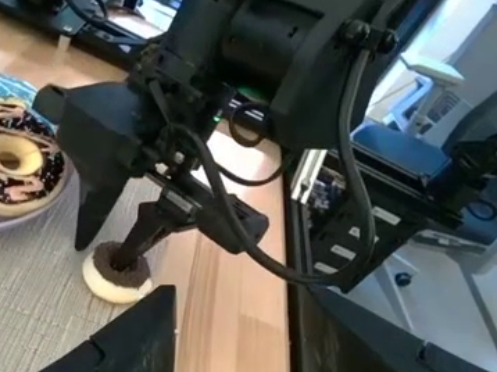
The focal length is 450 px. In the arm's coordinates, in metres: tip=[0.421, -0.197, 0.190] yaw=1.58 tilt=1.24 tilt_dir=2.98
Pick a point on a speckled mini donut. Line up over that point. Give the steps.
Speckled mini donut: at (4, 158)
Going straight down, the gripper lands: below the image
Gap right in the image ≈ -0.086 m
Gap up in the image ≈ 0.203 m
Image right, in the arm's axes = (cos(yaw), sin(yaw)) = (cos(1.58), sin(1.58)) = (-0.009, 1.000)
Image up, in the arm's axes = (-sin(yaw), cos(yaw)) = (-1.000, -0.009)
Move = gap right × image right + gap up × image up = -0.086 × (-0.009, 1.000) + 0.203 × (-1.000, -0.009) = (-0.202, -0.088) m
Goal = tip + move = (0.421, -0.197) + (-0.202, -0.088) = (0.219, -0.285) m
Length of the move = √((-0.202)² + (-0.088)²) = 0.220 m
Lined up already (within 0.02 m)? 0.220 ≥ 0.02, so no
